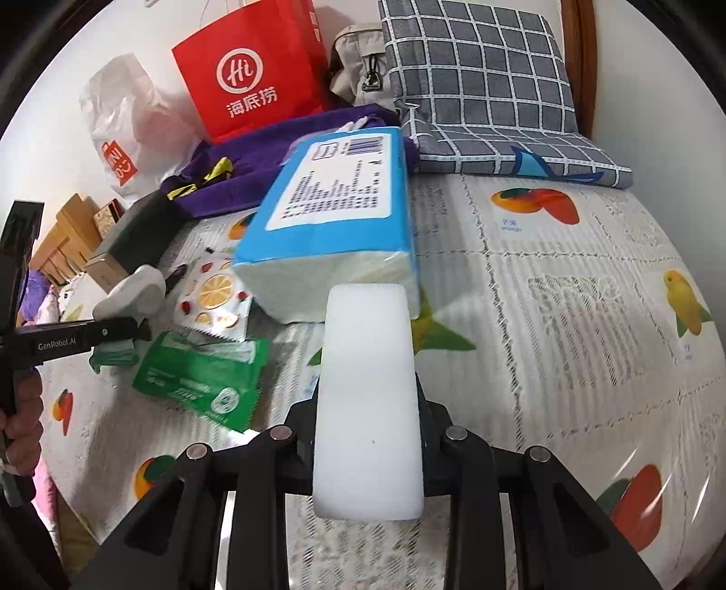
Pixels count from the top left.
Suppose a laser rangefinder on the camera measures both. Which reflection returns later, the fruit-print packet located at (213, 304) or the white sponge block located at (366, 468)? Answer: The fruit-print packet
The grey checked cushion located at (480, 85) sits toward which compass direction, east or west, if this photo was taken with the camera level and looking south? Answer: West
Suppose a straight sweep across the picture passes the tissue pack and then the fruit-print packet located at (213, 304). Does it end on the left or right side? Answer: Left
